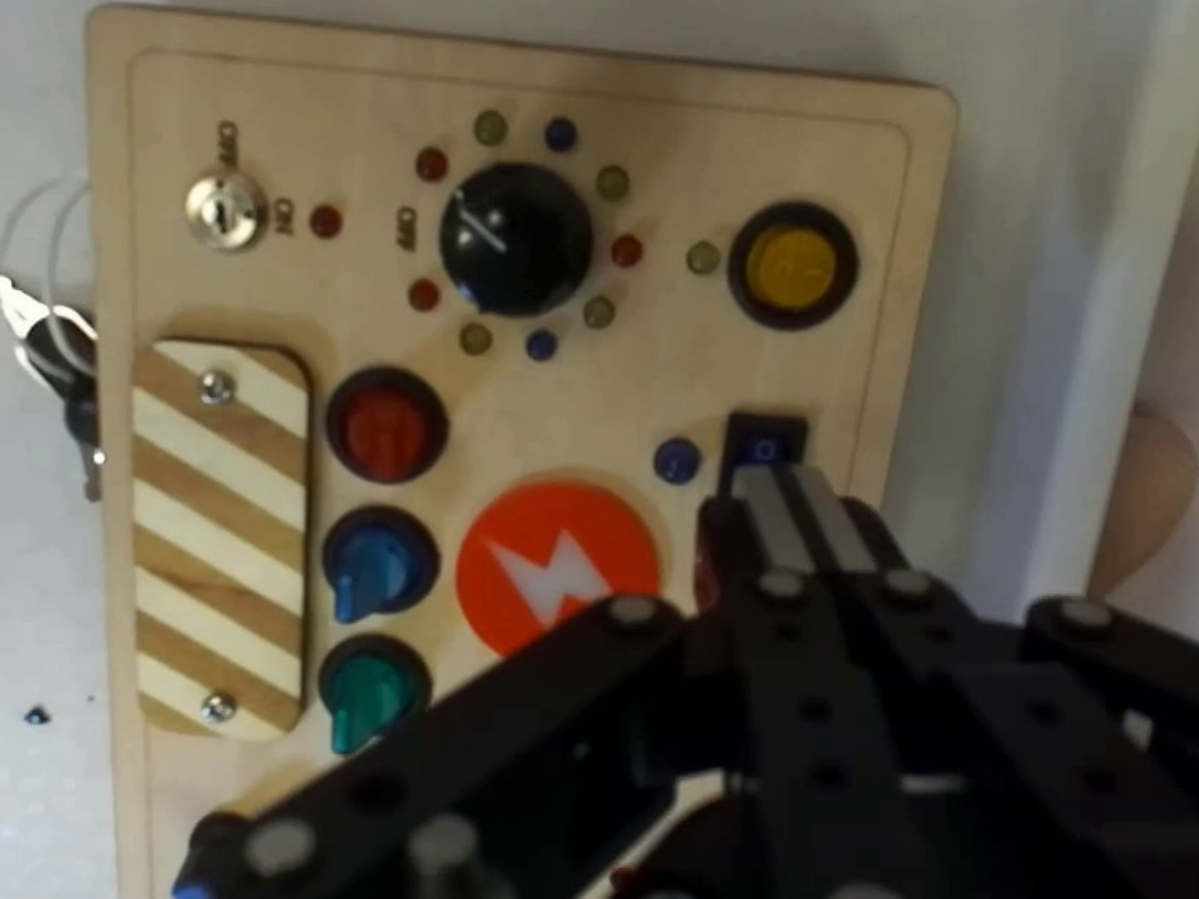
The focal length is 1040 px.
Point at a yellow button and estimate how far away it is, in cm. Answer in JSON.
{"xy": [794, 254], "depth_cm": 18.2}
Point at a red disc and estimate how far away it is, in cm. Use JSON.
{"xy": [387, 421], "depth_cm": 19.1}
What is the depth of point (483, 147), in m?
0.179
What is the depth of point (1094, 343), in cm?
19.3
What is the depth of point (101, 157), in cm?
18.0
